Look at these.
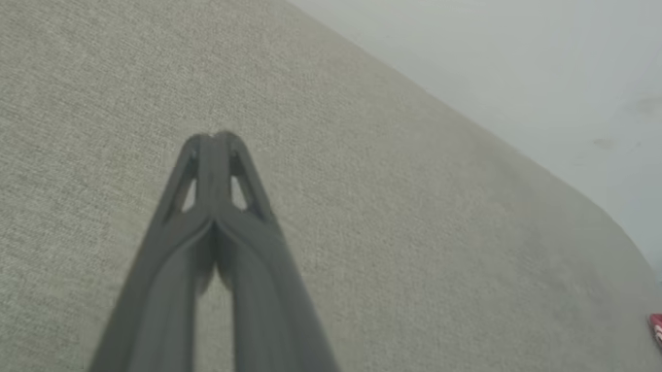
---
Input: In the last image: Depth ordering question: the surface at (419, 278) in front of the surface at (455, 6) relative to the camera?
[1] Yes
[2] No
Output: [1] Yes
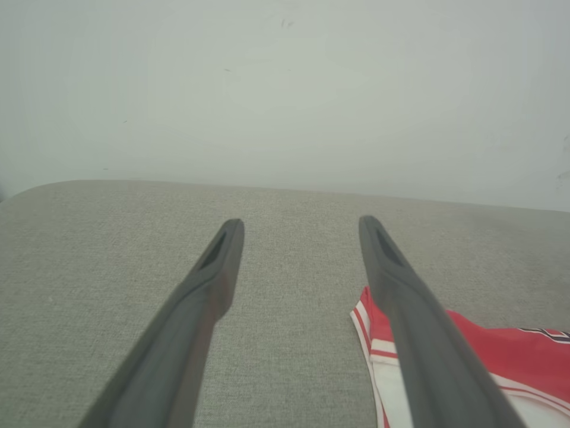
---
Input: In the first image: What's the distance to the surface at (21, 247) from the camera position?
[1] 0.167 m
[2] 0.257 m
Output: [1] 0.167 m
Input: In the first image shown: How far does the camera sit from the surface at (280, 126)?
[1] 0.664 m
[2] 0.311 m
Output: [2] 0.311 m
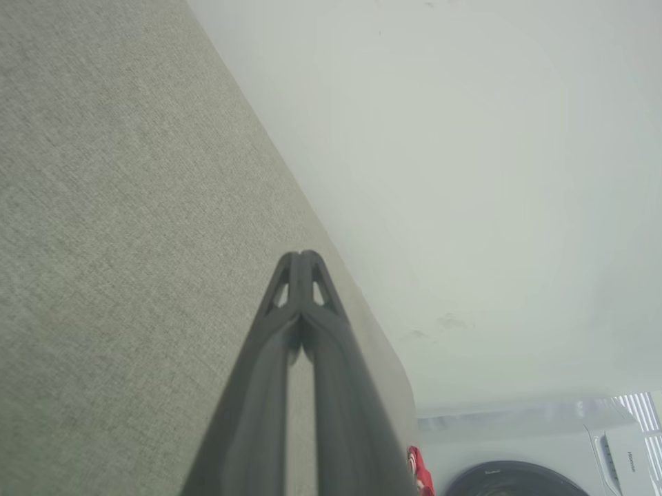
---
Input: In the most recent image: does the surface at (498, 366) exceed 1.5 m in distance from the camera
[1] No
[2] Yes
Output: [1] No
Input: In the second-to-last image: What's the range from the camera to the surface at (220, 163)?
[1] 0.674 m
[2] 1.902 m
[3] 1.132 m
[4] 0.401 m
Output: [1] 0.674 m
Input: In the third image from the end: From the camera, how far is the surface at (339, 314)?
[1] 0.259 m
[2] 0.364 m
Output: [1] 0.259 m
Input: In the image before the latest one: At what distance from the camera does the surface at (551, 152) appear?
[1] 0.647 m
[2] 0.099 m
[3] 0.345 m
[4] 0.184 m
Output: [1] 0.647 m
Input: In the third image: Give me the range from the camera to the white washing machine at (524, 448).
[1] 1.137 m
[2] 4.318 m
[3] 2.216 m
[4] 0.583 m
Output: [1] 1.137 m
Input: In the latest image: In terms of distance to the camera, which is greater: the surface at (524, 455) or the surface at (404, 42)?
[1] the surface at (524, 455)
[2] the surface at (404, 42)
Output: [1] the surface at (524, 455)
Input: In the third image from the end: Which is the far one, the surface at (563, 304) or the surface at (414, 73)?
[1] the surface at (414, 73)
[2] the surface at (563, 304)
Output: [1] the surface at (414, 73)
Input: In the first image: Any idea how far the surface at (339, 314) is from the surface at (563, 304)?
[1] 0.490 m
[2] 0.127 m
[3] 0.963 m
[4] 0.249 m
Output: [4] 0.249 m
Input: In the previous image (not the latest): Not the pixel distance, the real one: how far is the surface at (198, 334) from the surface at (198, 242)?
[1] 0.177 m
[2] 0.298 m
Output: [2] 0.298 m
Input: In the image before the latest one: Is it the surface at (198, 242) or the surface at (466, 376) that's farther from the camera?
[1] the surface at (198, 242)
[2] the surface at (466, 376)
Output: [1] the surface at (198, 242)
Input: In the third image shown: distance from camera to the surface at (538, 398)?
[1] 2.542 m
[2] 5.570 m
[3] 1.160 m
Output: [3] 1.160 m
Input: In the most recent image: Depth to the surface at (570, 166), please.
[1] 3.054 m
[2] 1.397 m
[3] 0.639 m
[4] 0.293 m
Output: [3] 0.639 m
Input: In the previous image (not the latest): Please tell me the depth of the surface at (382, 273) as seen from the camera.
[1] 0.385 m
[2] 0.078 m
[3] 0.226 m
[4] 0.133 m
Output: [2] 0.078 m
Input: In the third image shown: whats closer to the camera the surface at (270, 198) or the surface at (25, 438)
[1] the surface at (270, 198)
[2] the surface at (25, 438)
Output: [2] the surface at (25, 438)
